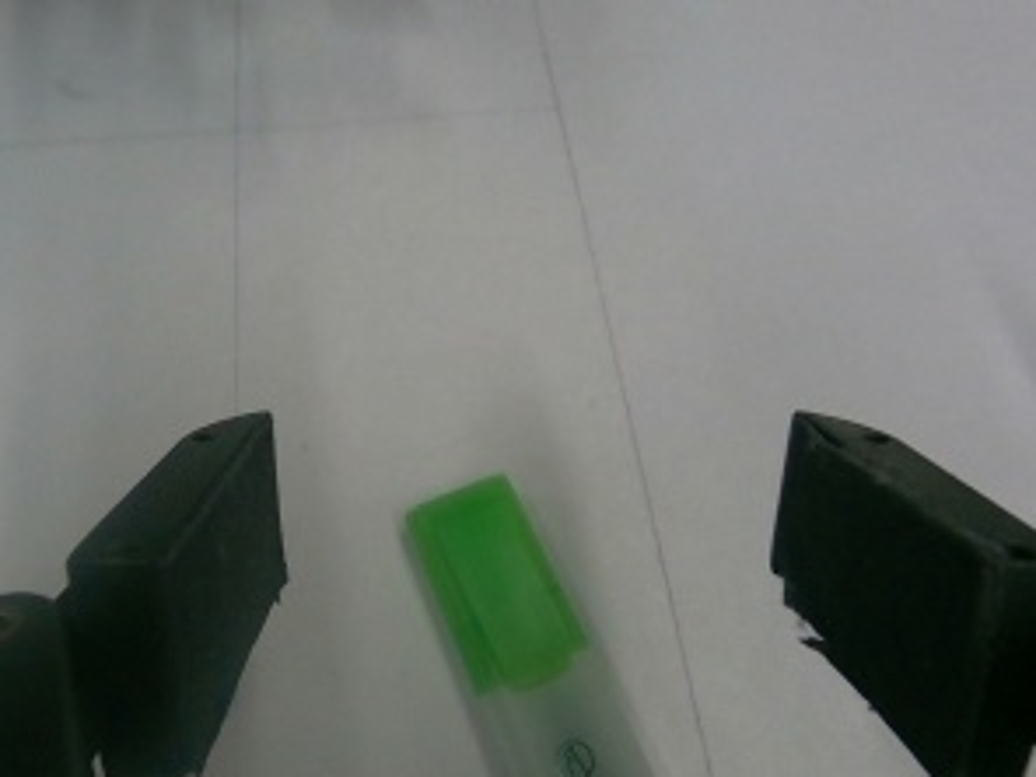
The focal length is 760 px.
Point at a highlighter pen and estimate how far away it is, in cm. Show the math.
Pixel: (568, 757)
Edge pixels: (473, 704), (594, 650)
Size in the image = √((594 − 473)² + (704 − 650)²) = 133 px
True size ≈ 2.5 cm
Depth = focal length × true size ÷ size in the image = 760 × 2.5 ÷ 133 = 14.3 cm
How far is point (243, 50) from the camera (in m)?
0.226
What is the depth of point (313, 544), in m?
0.165
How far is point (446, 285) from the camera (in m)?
0.194
